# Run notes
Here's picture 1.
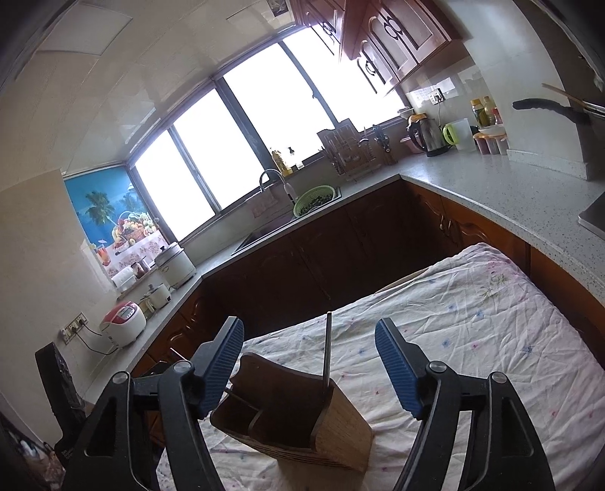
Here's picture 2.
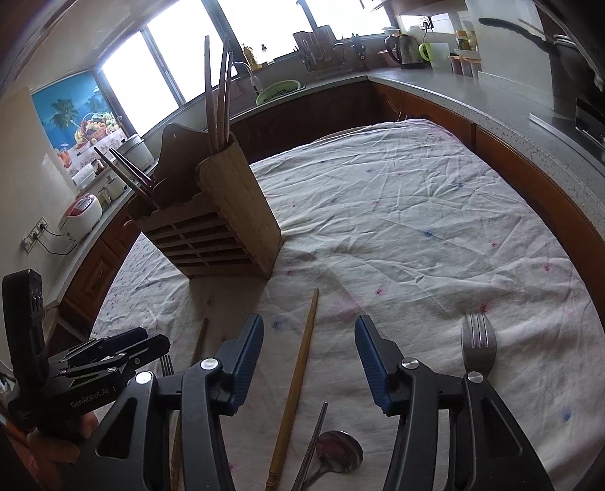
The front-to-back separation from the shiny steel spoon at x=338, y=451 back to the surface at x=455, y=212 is 0.3 ft.
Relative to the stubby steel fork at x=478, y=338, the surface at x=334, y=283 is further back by 0.3 ft.
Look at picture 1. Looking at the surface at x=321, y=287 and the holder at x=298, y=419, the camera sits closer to the holder at x=298, y=419.
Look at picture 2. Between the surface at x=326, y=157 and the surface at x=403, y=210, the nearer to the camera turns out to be the surface at x=403, y=210.
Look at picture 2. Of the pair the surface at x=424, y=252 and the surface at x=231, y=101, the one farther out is the surface at x=231, y=101.
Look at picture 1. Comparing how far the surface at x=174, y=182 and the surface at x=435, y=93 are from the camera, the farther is the surface at x=174, y=182.
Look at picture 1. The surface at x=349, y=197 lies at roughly 3.9 ft from the camera.
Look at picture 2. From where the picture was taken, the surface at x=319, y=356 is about 0.6 ft away.
